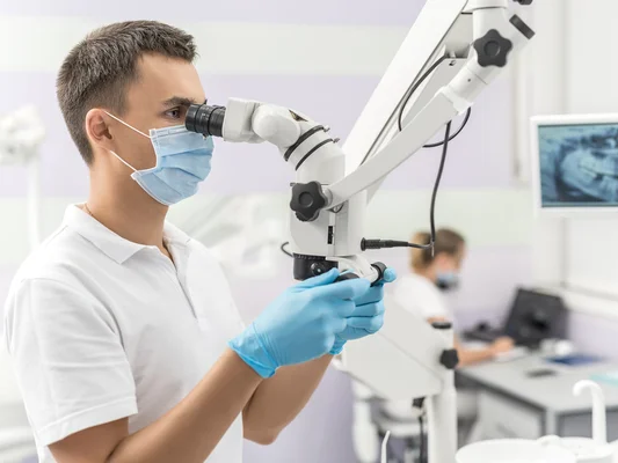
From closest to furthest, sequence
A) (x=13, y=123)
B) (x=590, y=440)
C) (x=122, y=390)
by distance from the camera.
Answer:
(x=122, y=390) < (x=590, y=440) < (x=13, y=123)

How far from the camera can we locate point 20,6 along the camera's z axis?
272 centimetres

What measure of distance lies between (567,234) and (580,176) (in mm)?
2193

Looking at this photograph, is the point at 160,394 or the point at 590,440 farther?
the point at 590,440

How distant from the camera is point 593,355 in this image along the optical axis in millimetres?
3202

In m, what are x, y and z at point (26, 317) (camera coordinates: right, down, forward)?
(-0.39, 0.12, 1.02)

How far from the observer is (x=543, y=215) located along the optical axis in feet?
5.01

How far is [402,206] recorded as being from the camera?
128 inches

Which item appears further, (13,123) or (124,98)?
(13,123)

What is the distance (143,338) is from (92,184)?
281 mm

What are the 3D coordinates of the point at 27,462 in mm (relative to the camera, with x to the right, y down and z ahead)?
(-1035, 850, 2706)

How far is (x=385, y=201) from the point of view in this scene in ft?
10.6

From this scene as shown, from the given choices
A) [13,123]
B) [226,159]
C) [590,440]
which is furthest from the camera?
[226,159]

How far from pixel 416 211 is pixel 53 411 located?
244 cm

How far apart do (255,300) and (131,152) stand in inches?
75.9

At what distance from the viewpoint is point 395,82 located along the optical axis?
1158 millimetres

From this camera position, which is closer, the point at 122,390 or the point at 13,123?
the point at 122,390

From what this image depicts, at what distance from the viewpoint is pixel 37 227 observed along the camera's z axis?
2530 millimetres

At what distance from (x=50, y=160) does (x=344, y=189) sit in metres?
2.07

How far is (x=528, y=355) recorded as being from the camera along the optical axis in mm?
3195

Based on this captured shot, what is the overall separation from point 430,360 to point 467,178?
218 cm

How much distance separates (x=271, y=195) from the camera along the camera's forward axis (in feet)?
9.95

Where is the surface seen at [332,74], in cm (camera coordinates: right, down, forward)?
(10, -66, 310)
